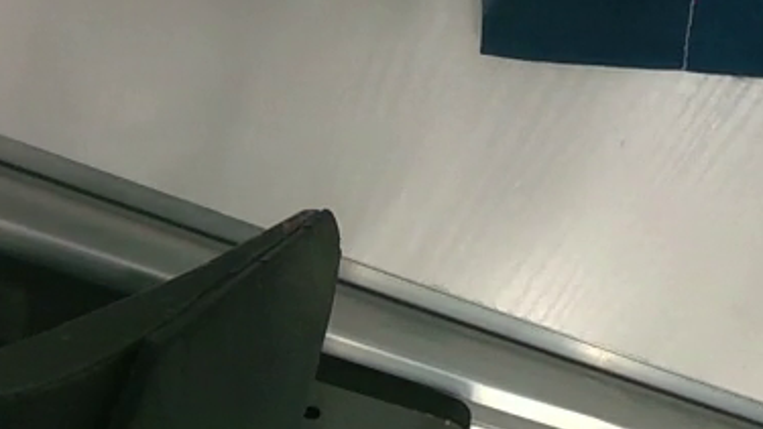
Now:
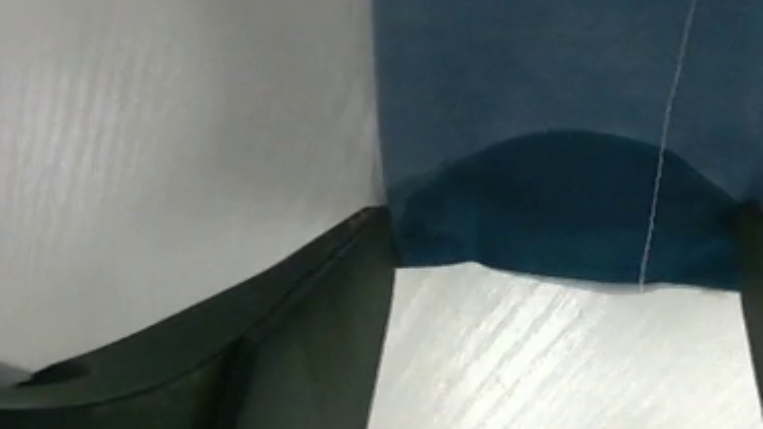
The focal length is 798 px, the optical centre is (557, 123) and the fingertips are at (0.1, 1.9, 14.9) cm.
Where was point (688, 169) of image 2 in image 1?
out of view
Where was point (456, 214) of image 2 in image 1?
[537, 2]
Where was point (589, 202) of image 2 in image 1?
out of view
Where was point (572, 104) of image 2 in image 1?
out of view
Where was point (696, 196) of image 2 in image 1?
out of view
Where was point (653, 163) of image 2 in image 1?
out of view
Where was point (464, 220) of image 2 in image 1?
[540, 13]
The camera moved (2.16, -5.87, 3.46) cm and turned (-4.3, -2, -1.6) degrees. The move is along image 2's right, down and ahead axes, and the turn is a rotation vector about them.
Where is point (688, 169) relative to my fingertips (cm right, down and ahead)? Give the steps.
Same point in image 1: out of view, so can't triangulate
Estimated depth ≈ 13.9 cm
Right of the camera = (x - centre x) * depth / focal length = (688 - 557) * 13.9 / 798 = 2.3 cm
Down from the camera = (y - centre y) * depth / focal length = (169 - 123) * 13.9 / 798 = 0.8 cm
Offset = (right, down, depth) - fingertips = (2.3, 0.8, 13.9) - (0.1, 1.9, 14.9) = (2.2, -1.1, -1.0) cm
Between the fingers? maybe
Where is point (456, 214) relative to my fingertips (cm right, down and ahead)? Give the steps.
Same point in image 1: (537, 2)
Lens distortion: small
With the camera's turn undone = (537, 2) rotated by (4.3, 2, 1.6) degrees = (569, -60)
Shift in y = -60 - 214 = -274 px
Pixels from centre = -60 - 123 = -183 px
Depth = (focal length * move down - pixels from centre * move ahead) / shift = (798 * (-5.87) - (-183) * 3.46) / (-274) = (-4684.26 - (-633.18)) / (-274) = -4051.08 / (-274) = 14.8 cm
Right of the camera = (x - centre x) * depth / focal length = (456 - 557) * 14.8 / 798 = -1.9 cm
Down from the camera = (y - centre y) * depth / focal length = (214 - 123) * 14.8 / 798 = 1.7 cm
Offset = (right, down, depth) - fingertips = (-1.9, 1.7, 14.8) - (0.1, 1.9, 14.9) = (-2.0, -0.2, -0.1) cm
Between the fingers? yes
